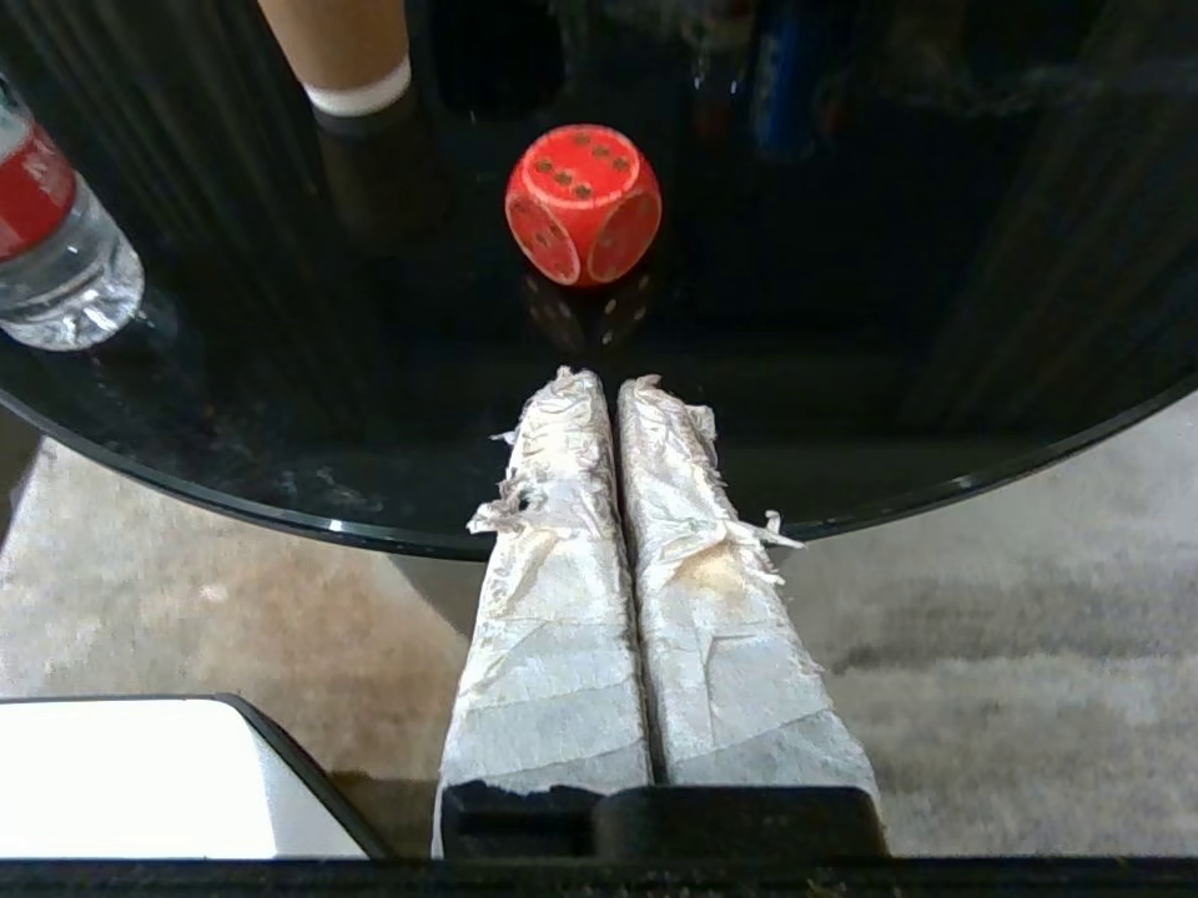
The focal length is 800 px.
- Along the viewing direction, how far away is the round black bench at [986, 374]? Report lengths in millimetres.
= 318
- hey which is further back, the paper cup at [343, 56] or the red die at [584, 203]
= paper cup
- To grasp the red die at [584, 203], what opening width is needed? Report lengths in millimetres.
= 65
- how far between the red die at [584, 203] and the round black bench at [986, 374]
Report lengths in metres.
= 0.176
